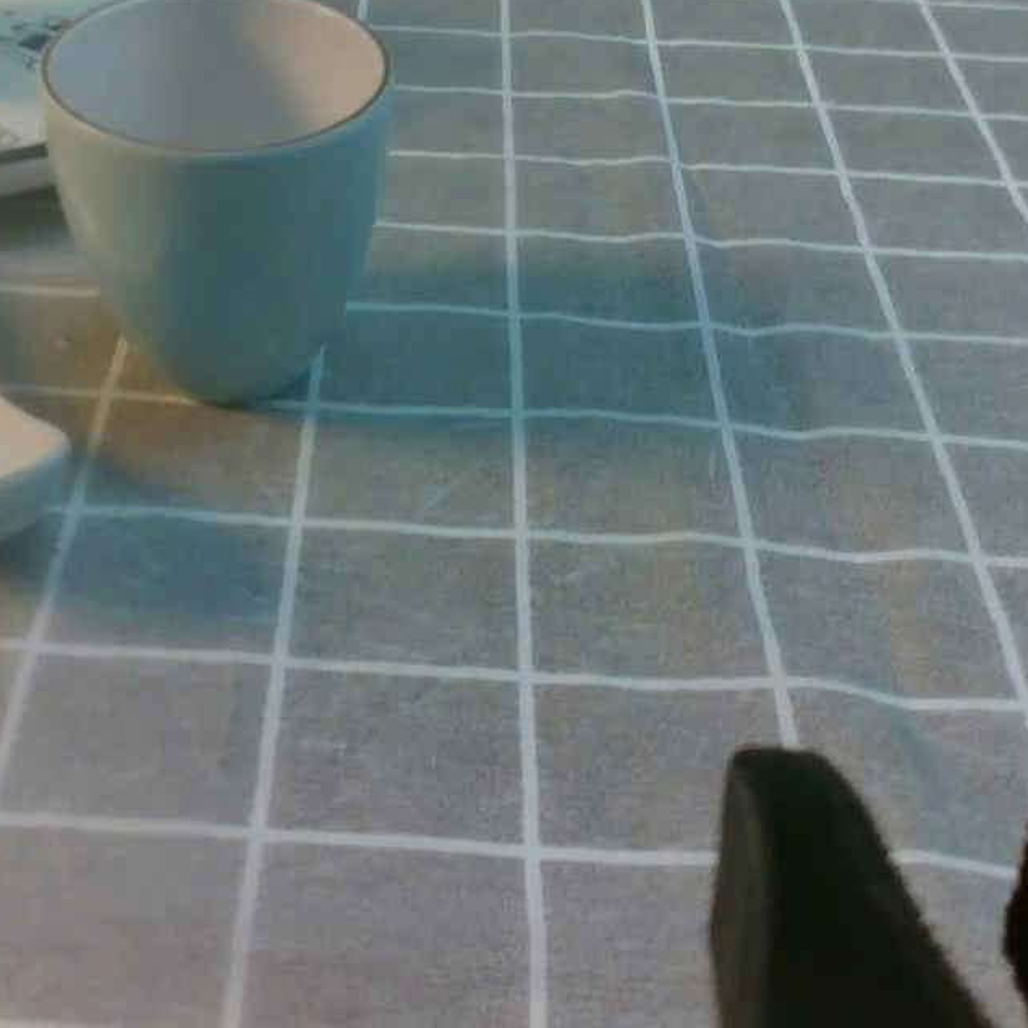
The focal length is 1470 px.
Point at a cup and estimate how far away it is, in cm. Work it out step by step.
Position in the image: (217, 86)
Edges: (65, 211), (384, 180)
Apparent size = sqrt((384 - 65)^2 + (211 - 180)^2) = 321 px
Actual size ≈ 6.7 cm
Depth = focal length * actual size / apparent size = 1470 * 6.7 / 321 = 30.7 cm
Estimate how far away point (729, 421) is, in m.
0.349
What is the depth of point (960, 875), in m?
0.260
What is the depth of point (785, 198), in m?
0.422
